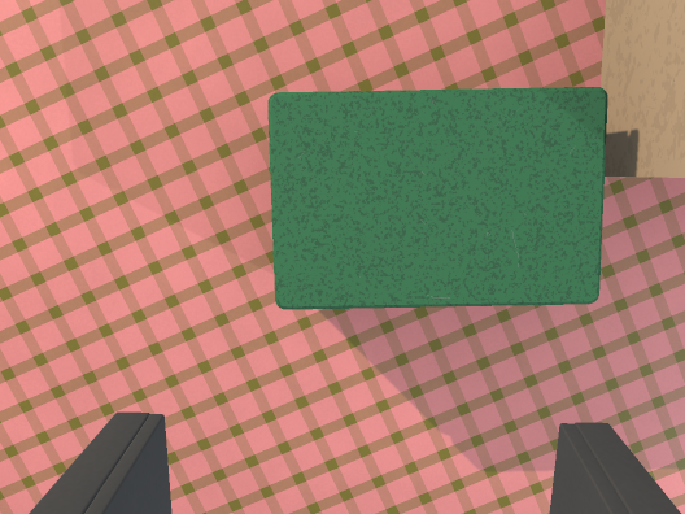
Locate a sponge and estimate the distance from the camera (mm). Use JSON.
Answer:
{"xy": [437, 197], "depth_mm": 176}

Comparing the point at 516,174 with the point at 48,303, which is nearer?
the point at 516,174

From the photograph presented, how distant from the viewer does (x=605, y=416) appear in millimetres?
223

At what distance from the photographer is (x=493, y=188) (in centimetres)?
17.5

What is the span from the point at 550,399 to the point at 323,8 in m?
0.150

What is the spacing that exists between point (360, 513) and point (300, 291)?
0.097 metres

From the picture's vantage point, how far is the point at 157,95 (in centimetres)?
21.1

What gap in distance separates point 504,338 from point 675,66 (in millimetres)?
99

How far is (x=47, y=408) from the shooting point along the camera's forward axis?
0.226 meters

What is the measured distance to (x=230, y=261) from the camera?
0.715ft

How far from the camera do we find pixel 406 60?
0.209 metres

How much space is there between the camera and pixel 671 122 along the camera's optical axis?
0.160 meters

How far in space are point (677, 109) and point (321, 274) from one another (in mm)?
98

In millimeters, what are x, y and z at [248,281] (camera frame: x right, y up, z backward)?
(-31, -8, -219)

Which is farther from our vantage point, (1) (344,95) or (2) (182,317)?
(2) (182,317)

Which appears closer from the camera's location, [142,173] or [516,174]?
[516,174]

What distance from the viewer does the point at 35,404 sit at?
0.225 m

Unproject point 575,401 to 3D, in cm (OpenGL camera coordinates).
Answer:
(8.1, -5.0, -22.2)
